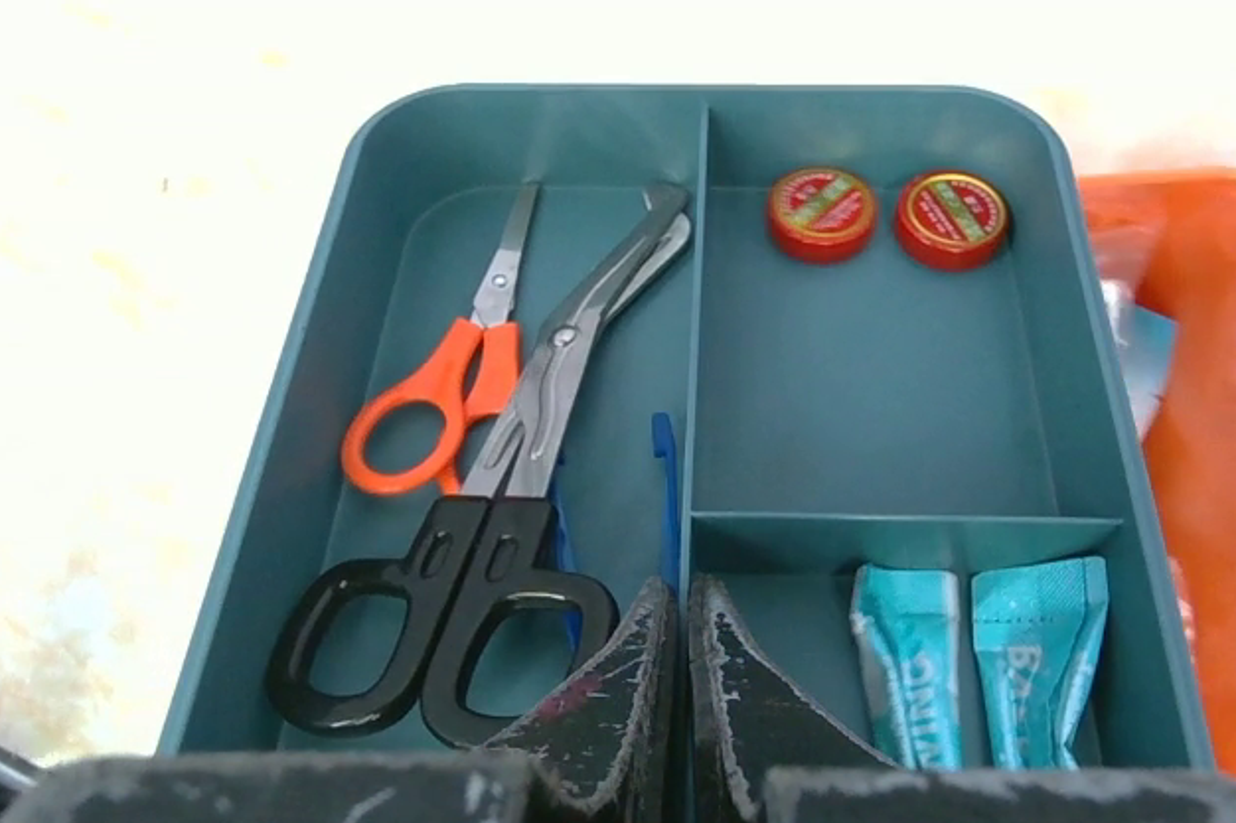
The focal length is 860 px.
What does the lid @ (950, 206) measure across (m)?
approximately 0.026 m
Please give distance of the teal compartment tray @ (891, 395) from the lid @ (950, 206). Give it in m.
approximately 0.051 m
What's the range from the camera to the teal packet @ (1037, 602) (m)?
approximately 0.153 m
